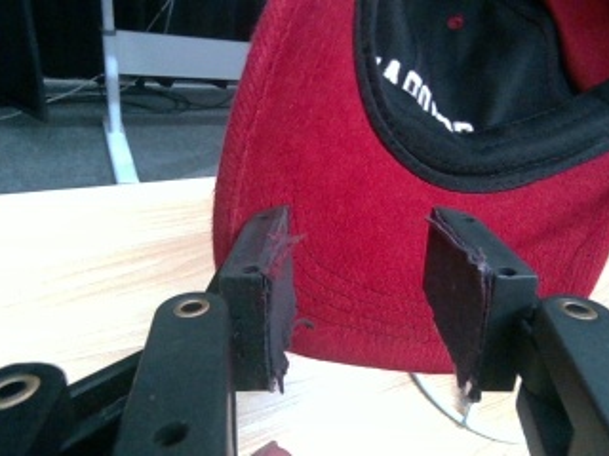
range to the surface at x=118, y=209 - 0.381 m
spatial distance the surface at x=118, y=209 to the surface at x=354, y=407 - 0.266 m
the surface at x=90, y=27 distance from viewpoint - 1.699 m
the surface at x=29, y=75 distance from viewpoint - 1.281 m
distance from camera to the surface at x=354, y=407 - 0.275 m
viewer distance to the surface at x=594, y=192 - 0.167 m
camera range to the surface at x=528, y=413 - 0.070 m
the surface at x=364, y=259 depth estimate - 0.137 m
